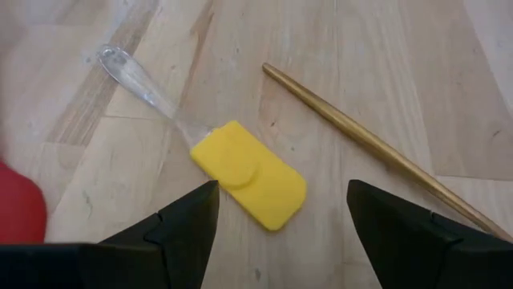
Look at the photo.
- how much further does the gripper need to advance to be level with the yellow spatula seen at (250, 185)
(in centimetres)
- 1.4 cm.
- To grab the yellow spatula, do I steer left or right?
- Left for the yellow spatula.
